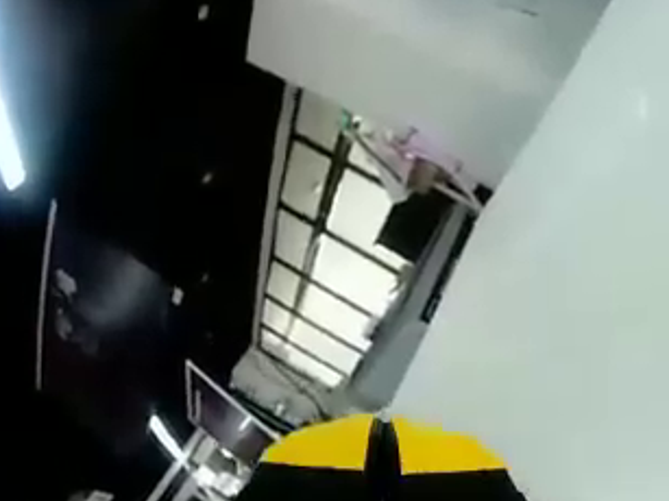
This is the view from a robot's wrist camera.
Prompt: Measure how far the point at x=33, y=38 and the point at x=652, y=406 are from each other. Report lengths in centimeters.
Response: 273

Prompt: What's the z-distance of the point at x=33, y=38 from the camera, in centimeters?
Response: 188

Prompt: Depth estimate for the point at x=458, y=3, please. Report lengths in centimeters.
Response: 239

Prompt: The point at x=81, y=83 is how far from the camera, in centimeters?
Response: 234

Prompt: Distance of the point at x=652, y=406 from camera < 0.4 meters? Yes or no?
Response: Yes.

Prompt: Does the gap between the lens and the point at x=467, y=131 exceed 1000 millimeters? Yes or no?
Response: Yes.

